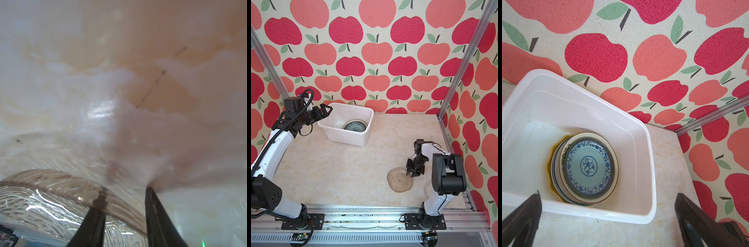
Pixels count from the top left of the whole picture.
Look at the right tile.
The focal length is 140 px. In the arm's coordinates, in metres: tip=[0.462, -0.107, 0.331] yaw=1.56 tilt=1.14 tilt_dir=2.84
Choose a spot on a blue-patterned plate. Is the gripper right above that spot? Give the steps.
Blue-patterned plate: pixel (588, 166)
Going straight down, the gripper lands at: (553, 211)
Error right in the picture ~ 0.107 m
Error up in the picture ~ 0.106 m
Picture right, in the arm's axes = (cos(yaw), sin(yaw)) = (cos(1.56), sin(1.56)) = (0.011, 1.000)
Picture up, in the arm's axes = (-sin(yaw), cos(yaw)) = (-1.000, 0.011)
Move = error right * picture right + error up * picture up = 0.107 * (0.011, 1.000) + 0.106 * (-1.000, 0.011) = (-0.105, 0.108) m
New position = tip + move = (0.462, -0.107) + (-0.105, 0.108) = (0.357, 0.001) m
Length of the move = sqrt((-0.105)**2 + 0.108**2) = 0.151 m
Lined up (within 0.02 m)? 0.151 >= 0.02, so no
